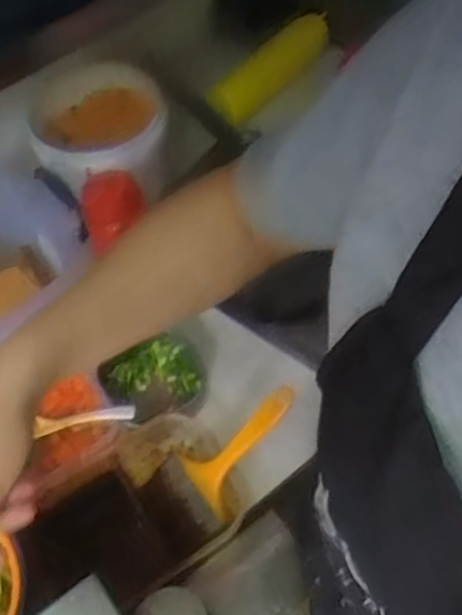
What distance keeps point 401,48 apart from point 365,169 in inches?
2.03

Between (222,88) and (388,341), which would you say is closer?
(388,341)

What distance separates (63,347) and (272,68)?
79.1 centimetres

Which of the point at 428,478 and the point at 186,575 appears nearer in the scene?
the point at 428,478

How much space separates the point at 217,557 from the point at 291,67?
0.737m

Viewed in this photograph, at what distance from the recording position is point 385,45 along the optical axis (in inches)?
12.30

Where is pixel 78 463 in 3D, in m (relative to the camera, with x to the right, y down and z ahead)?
(-0.159, 0.162, 0.730)

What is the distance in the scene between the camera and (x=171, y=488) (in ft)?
2.391

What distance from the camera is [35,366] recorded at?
39.4cm

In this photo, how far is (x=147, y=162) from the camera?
0.866 metres

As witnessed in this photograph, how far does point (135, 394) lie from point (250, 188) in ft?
1.490

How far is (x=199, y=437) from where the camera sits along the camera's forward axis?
0.753m

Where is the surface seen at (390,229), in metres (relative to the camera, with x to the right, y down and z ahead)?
(0.069, -0.034, 0.302)

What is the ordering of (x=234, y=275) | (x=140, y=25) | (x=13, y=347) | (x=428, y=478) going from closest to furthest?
(x=428, y=478) → (x=13, y=347) → (x=234, y=275) → (x=140, y=25)

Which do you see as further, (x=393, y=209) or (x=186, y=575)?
(x=186, y=575)

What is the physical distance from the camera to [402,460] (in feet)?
0.967

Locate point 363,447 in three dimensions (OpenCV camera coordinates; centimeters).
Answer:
(5.9, 6.3, 31.7)

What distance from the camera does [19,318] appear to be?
2.233 ft

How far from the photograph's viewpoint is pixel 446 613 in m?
0.282

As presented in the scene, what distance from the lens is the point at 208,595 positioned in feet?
2.195

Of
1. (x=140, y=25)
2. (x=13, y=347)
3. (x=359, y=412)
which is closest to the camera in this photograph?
(x=359, y=412)

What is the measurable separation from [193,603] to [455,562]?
355mm

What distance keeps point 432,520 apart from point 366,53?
21.0 centimetres
